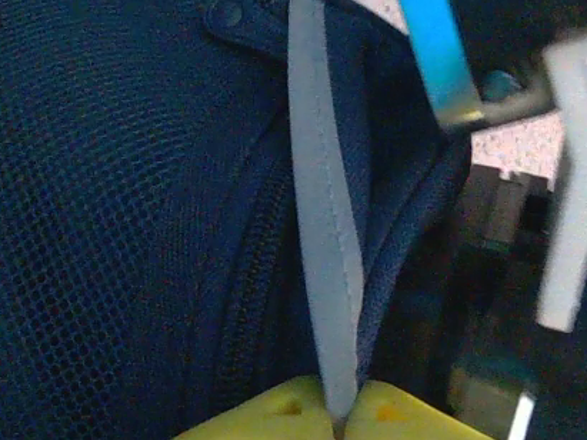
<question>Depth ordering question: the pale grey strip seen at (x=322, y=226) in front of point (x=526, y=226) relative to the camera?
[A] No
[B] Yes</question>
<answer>B</answer>
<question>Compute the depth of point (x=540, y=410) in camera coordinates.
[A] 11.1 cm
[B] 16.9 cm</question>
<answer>A</answer>
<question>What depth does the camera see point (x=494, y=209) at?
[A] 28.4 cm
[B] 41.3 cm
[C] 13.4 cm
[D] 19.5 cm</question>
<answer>C</answer>
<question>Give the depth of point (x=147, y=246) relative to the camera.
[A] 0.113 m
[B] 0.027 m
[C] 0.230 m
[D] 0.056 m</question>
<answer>A</answer>
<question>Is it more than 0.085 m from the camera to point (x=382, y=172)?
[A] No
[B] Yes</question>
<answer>B</answer>
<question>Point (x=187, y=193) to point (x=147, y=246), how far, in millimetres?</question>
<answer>13 mm</answer>
